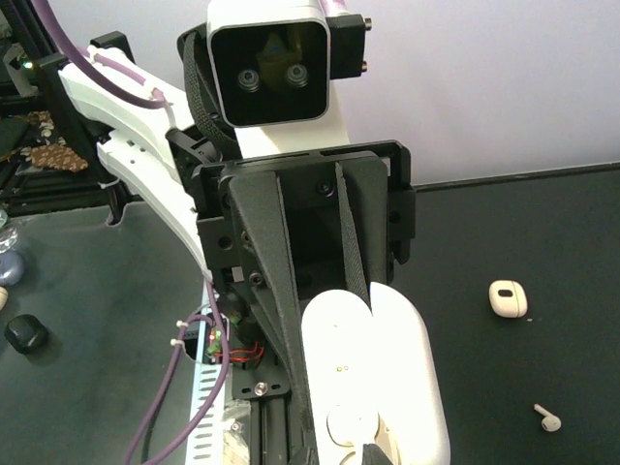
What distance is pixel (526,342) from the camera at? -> 0.519 m from the camera.
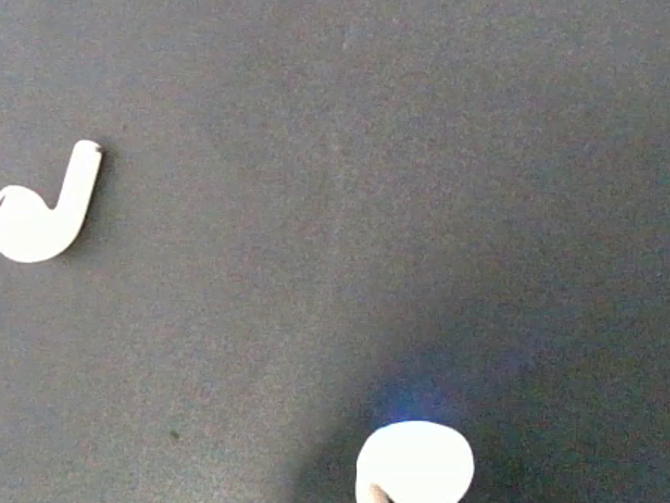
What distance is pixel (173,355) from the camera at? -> 0.139 m from the camera.
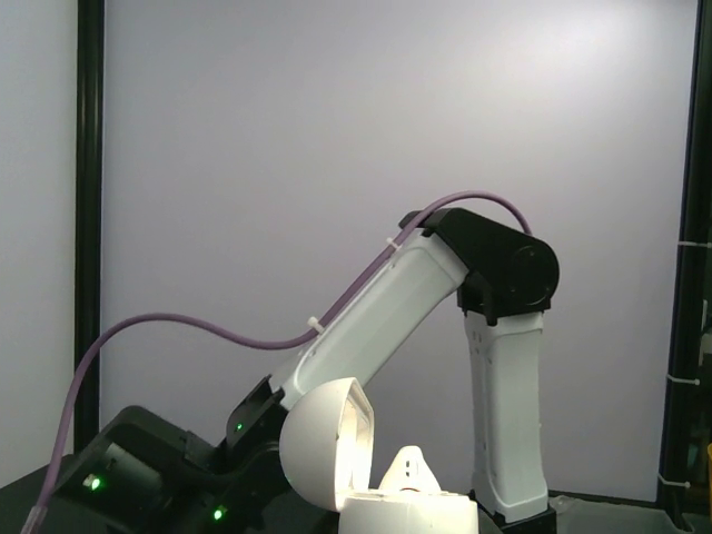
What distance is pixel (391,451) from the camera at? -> 0.818 m from the camera.
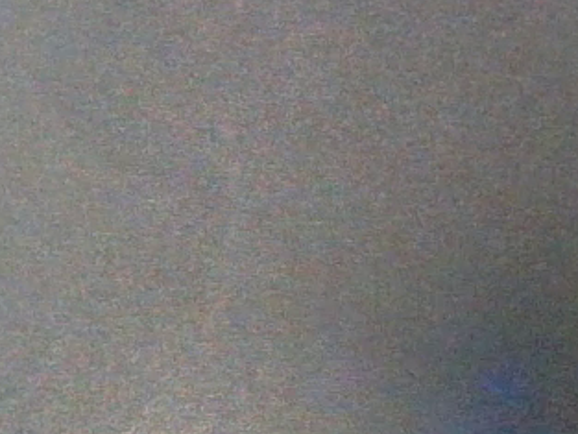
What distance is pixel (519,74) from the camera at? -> 0.116 m from the camera.
